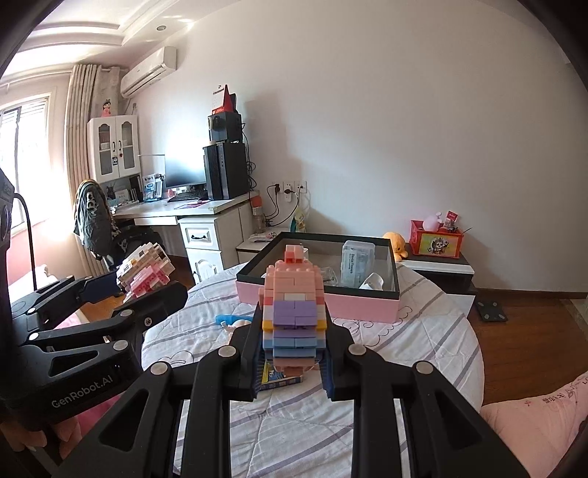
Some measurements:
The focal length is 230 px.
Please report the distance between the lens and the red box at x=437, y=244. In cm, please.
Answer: It's roughly 115.5 cm from the lens.
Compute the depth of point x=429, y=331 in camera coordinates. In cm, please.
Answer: Estimated at 29.1 cm.
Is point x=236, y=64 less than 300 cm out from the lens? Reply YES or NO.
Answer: YES.
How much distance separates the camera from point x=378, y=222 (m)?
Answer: 1.447 m from the camera.
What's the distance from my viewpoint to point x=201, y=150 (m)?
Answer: Estimated at 1.499 m.
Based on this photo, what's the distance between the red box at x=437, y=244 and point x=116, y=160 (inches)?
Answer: They're about 113.0 in apart.
